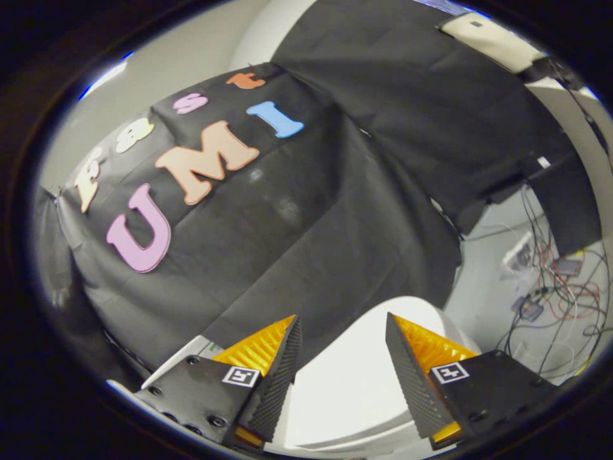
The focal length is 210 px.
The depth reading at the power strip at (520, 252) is 45 centimeters.
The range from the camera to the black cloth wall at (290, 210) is 78 centimeters.
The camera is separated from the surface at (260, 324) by 65 centimeters.
